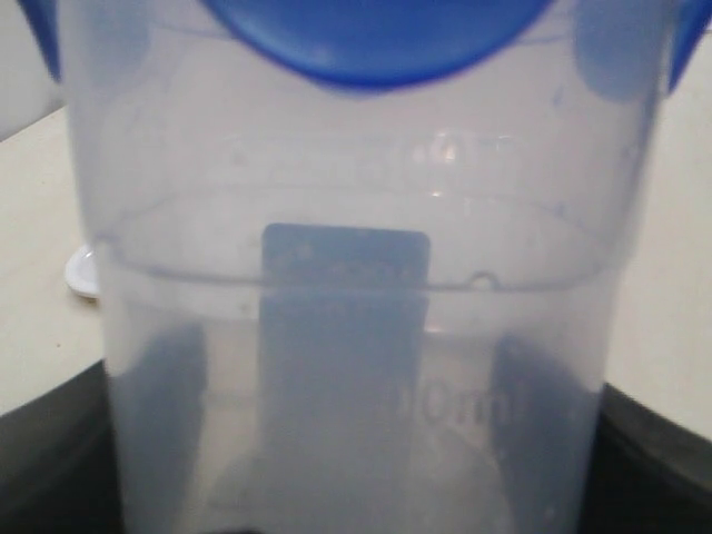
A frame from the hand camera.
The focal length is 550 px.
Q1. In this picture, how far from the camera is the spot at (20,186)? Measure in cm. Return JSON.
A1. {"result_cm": 42.1}

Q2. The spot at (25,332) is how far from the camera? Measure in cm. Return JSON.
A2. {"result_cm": 27.5}

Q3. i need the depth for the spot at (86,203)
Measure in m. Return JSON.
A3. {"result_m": 0.366}

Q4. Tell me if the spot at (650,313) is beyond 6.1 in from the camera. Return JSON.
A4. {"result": true}

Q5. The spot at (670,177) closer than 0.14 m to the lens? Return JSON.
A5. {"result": false}

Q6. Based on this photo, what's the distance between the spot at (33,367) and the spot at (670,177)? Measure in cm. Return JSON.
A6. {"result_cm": 35.5}

